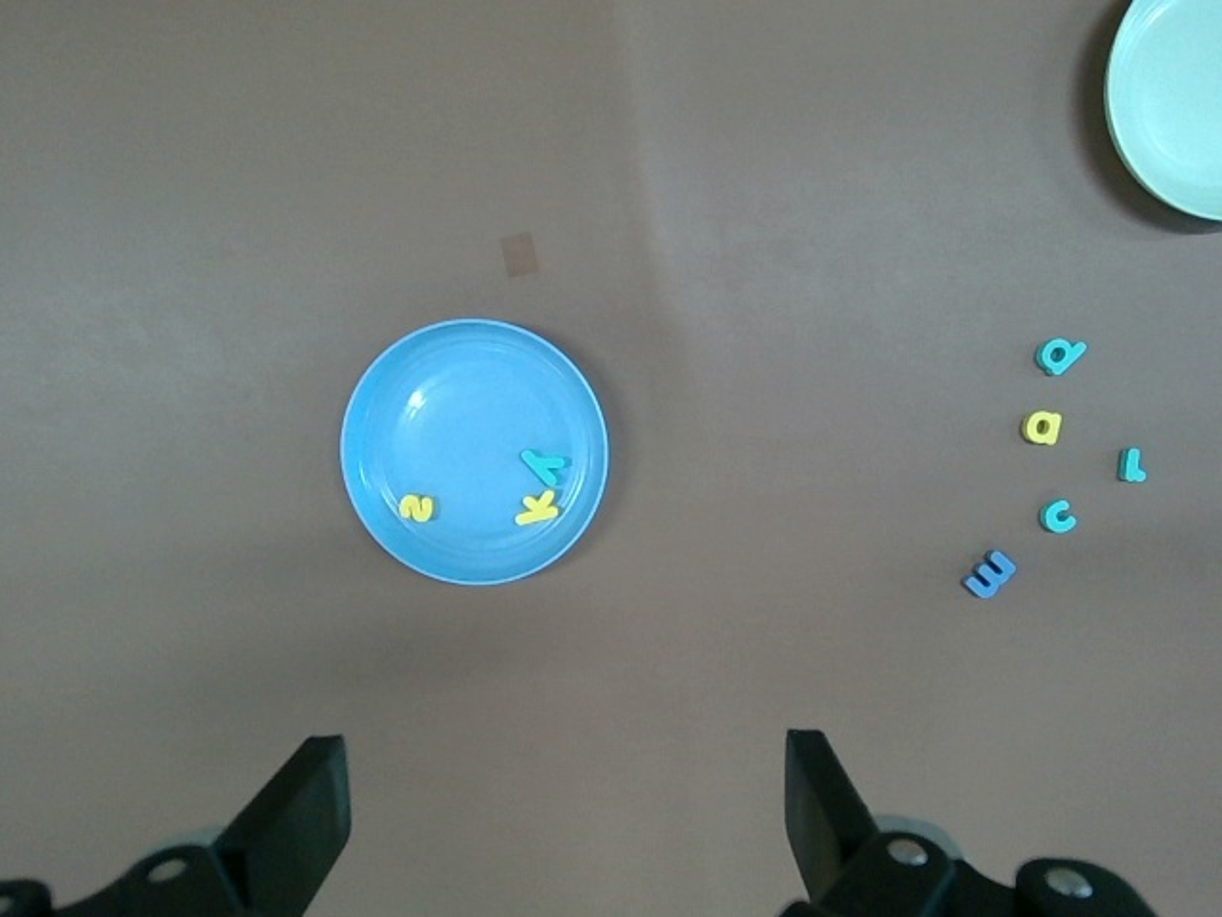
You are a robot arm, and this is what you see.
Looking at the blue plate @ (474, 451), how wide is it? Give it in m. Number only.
0.198
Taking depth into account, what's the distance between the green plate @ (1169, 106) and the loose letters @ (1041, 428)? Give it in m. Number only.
0.247
